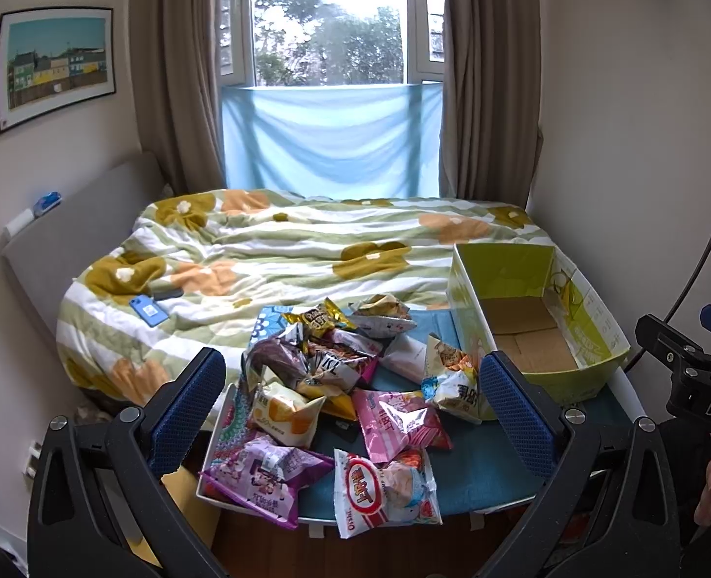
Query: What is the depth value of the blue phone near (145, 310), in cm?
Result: Around 82.0 centimetres.
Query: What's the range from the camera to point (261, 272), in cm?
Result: Around 104.7 centimetres.
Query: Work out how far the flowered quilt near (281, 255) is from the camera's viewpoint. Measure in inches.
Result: It's about 44.5 inches away.
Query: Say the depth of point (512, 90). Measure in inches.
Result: It's about 47.2 inches away.
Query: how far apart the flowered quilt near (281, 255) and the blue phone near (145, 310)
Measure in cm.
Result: About 55.5 centimetres.
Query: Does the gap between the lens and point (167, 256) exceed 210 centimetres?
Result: no
